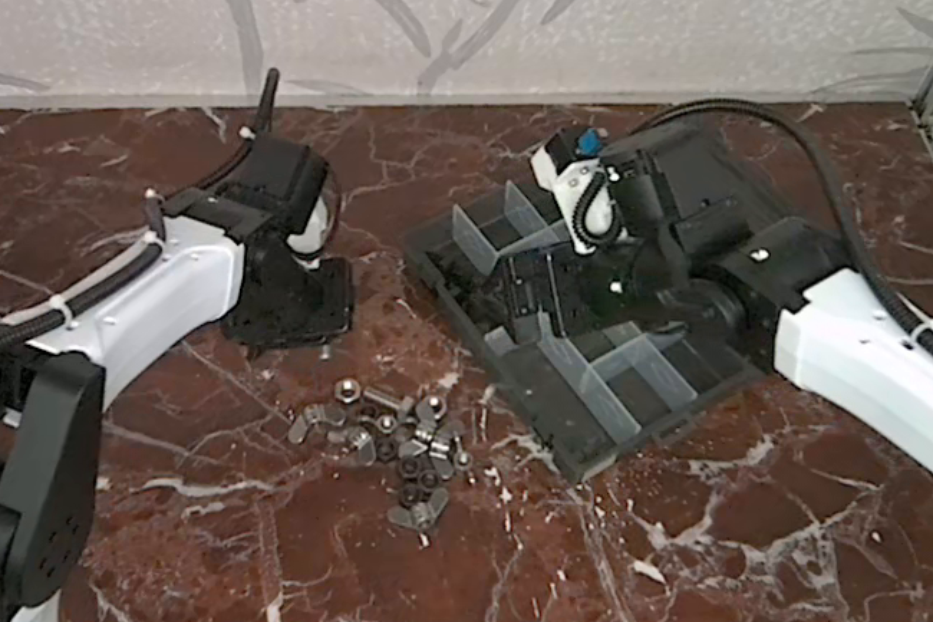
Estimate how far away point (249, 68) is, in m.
1.254
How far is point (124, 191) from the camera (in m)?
1.159
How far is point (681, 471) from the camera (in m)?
0.948
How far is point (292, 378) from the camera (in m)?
1.009
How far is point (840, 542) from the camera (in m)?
0.912
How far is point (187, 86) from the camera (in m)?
1.269
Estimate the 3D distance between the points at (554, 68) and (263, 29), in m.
0.346
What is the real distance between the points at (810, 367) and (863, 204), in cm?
65.7
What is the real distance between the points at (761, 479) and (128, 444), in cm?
57.3
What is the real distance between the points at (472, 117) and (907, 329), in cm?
72.7
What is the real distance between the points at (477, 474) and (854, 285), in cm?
44.3
